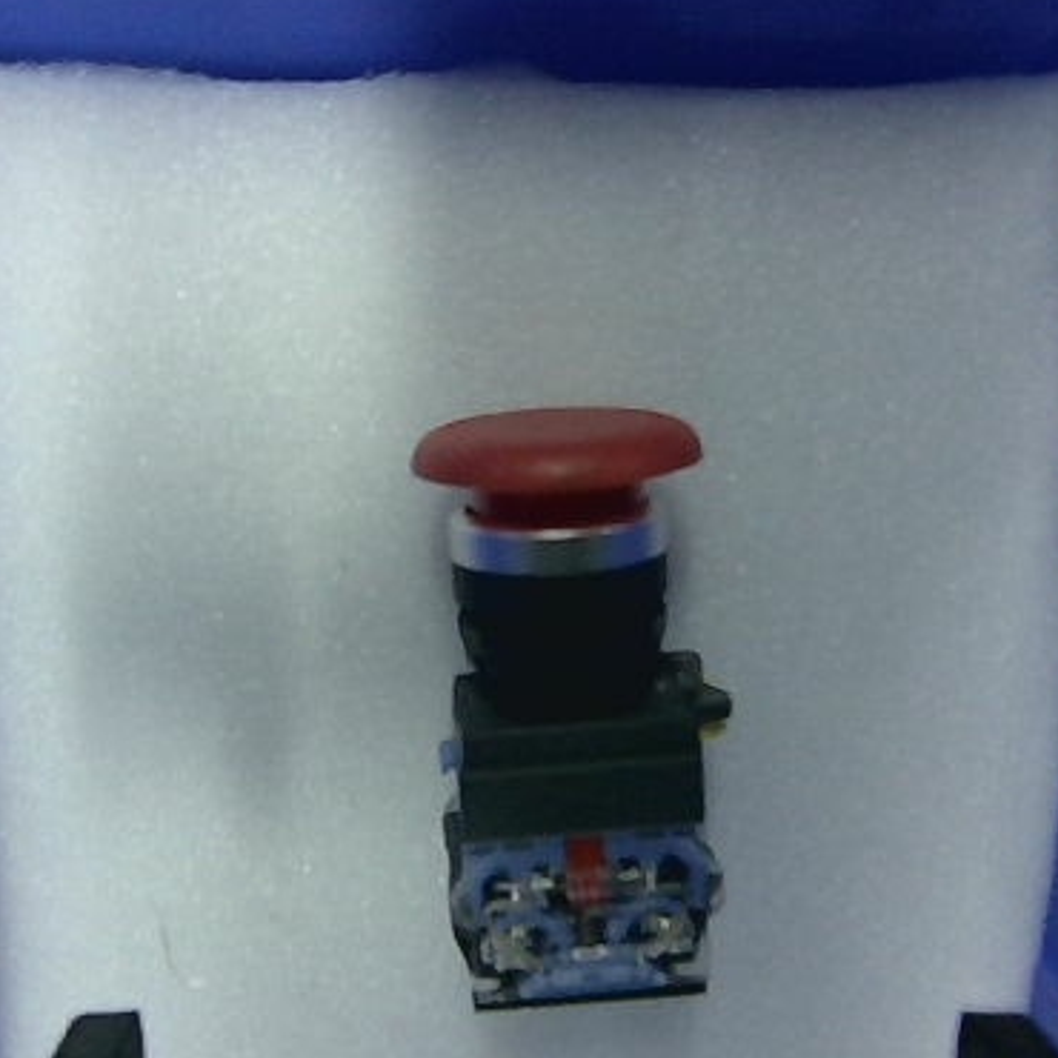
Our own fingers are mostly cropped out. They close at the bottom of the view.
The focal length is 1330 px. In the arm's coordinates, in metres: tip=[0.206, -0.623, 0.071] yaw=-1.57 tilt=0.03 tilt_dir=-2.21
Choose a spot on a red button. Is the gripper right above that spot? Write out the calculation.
Red button: pixel (539, 470)
Where the gripper would land: (548, 969)
Offset right in the image ≈ -0.001 m
Offset up in the image ≈ 0.068 m
Image right, in the arm's axes = (cos(yaw), sin(yaw)) = (cos(-1.57), sin(-1.57)) = (0.001, -1.000)
Image up, in the arm's axes = (-sin(yaw), cos(yaw)) = (1.000, 0.001)
Move = offset right × image right + offset up × image up = -0.001 × (0.001, -1.000) + 0.068 × (1.000, 0.001) = (0.068, 0.001) m
Target = tip + move = (0.206, -0.623) + (0.068, 0.001) = (0.274, -0.622) m
Distance to move = √(0.068² + 0.001²) = 0.068 m
Lined up (within 0.02 m)? 0.068 ≥ 0.02, so no
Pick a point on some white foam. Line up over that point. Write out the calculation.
White foam: pixel (213, 298)
Where the gripper would land: (548, 969)
Offset right in the image ≈ -0.045 m
Offset up in the image ≈ 0.092 m
Image right, in the arm's axes = (cos(yaw), sin(yaw)) = (cos(-1.57), sin(-1.57)) = (0.001, -1.000)
Image up, in the arm's axes = (-sin(yaw), cos(yaw)) = (1.000, 0.001)
Move = offset right × image right + offset up × image up = -0.045 × (0.001, -1.000) + 0.092 × (1.000, 0.001) = (0.092, 0.045) m
Target = tip + move = (0.206, -0.623) + (0.092, 0.045) = (0.298, -0.578) m
Distance to move = √(0.092² + 0.045²) = 0.102 m
Lined up before moving (within 0.02 m)? 0.102 ≥ 0.02, so no
